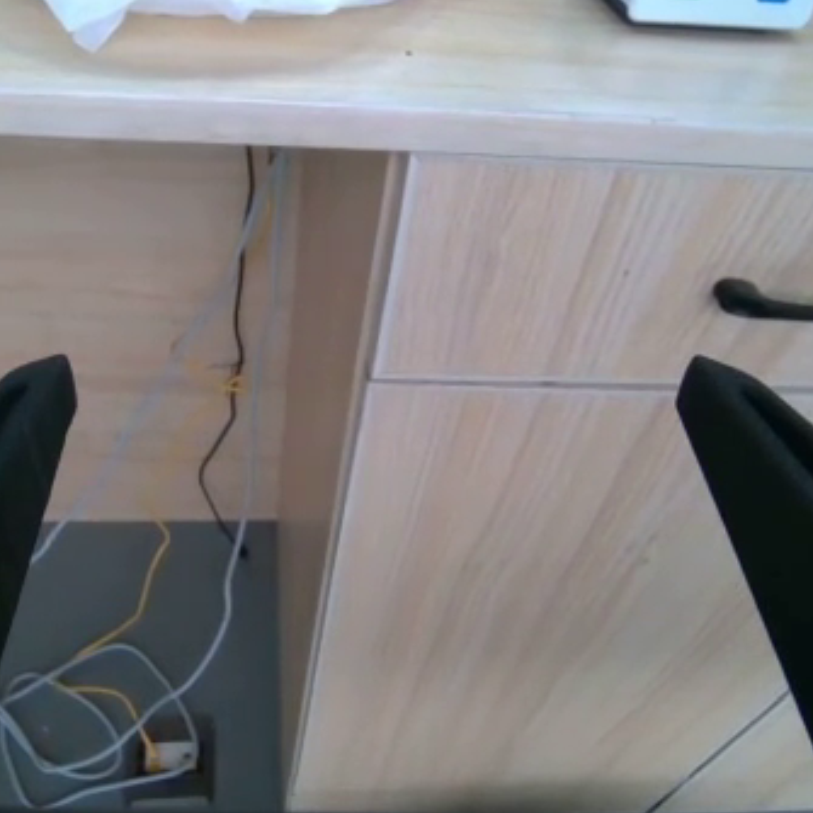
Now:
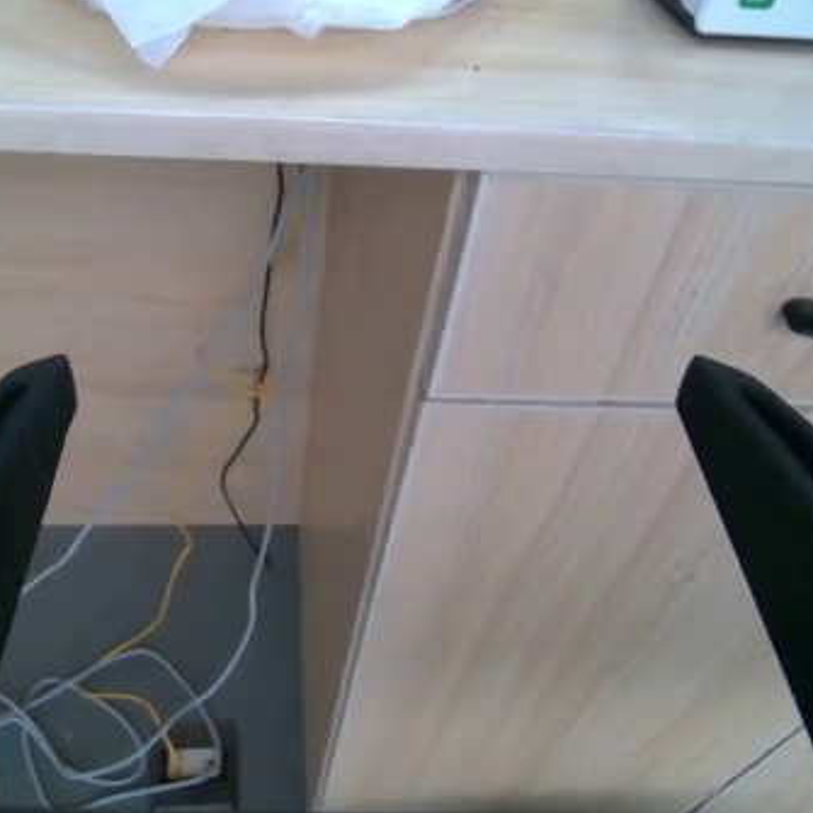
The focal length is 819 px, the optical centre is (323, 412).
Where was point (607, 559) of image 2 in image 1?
[560, 542]
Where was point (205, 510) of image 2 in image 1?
[182, 506]
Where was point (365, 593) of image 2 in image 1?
[323, 577]
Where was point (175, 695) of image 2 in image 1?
[152, 689]
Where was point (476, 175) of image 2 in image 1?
[405, 156]
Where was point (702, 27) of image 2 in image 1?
[634, 15]
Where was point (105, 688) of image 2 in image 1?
[83, 682]
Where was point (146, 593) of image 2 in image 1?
[124, 588]
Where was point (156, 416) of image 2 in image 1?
[132, 411]
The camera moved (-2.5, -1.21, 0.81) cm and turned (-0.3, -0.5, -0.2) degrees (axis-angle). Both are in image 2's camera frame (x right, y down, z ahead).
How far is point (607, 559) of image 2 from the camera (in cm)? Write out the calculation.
In image 1: (560, 542)
Lens distortion: small
Without the rotation = (560, 542) rotated by (0.3, 0.5, 0.2) degrees = (567, 539)
Parallax in x = 567 - 607 = -40 px
Pixels from centre = 567 - 323 = 244 px
Depth = (focal length × move right - pixels from centre × move ahead) / parallax = (819 × (-2.5) - 244 × 0.81) / (-40) = (-2047.5 - 197.64) / (-40) = -2245.14 / (-40) = 56.1 cm
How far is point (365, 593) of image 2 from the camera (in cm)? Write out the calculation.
In image 1: (323, 577)
Lens distortion: small
Without the rotation = (323, 577) rotated by (0.3, 0.5, 0.2) degrees = (330, 573)
Parallax in x = 330 - 365 = -35 px
Pixels from centre = 330 - 323 = 7 px
Depth = (focal length × move right - pixels from centre × move ahead) / parallax = (819 × (-2.5) - 7 × 0.81) / (-35) = (-2047.5 - 5.67) / (-35) = -2053.17 / (-35) = 58.7 cm
